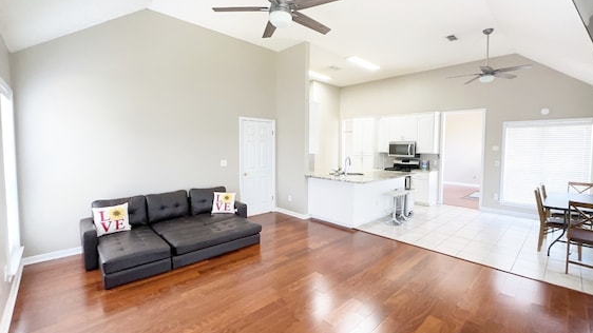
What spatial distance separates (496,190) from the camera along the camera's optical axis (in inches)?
224

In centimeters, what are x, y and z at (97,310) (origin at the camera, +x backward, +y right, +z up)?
(-267, -186, -135)

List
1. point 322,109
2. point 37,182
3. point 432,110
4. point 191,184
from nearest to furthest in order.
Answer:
point 37,182
point 191,184
point 432,110
point 322,109

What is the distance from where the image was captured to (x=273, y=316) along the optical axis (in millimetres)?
2484

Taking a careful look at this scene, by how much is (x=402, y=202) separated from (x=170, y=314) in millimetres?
4487

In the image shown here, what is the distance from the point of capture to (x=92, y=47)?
12.6 ft

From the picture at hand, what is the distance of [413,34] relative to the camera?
14.6 ft

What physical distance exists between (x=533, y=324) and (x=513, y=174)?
4343 mm

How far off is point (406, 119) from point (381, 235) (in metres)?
3.87

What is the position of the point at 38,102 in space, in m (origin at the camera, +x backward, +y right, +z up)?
(-3.57, -3.25, 0.82)

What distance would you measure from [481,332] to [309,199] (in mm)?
3662

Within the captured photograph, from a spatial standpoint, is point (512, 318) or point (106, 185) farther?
point (106, 185)

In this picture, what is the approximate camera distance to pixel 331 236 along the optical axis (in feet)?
14.7

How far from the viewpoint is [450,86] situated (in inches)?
245

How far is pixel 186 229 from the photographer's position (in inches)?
152

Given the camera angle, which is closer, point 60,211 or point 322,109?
point 60,211

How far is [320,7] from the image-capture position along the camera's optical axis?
12.3 ft

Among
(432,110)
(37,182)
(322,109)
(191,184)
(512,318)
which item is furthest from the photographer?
(322,109)

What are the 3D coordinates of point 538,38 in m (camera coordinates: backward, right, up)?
(-3.38, 3.31, 1.75)

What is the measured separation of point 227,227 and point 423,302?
2.69m

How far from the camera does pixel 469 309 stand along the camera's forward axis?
249 cm

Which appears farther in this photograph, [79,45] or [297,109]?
[297,109]

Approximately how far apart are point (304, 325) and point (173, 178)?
134 inches
